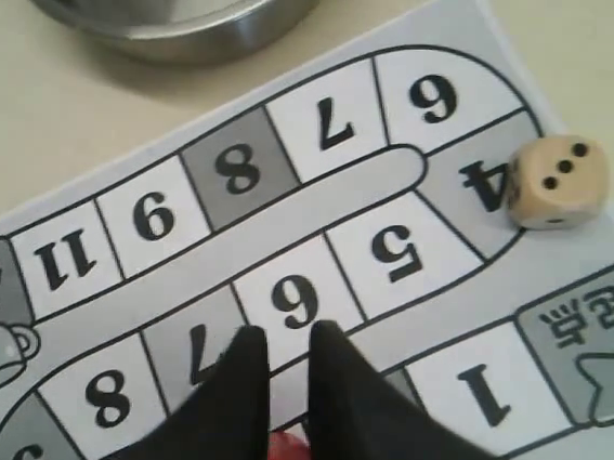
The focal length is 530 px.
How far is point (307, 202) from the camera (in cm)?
24.6
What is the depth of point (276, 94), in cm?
26.1
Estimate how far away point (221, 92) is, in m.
0.267
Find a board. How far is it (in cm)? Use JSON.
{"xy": [336, 195], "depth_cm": 24.5}
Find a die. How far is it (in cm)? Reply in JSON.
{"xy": [557, 186], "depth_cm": 19.9}
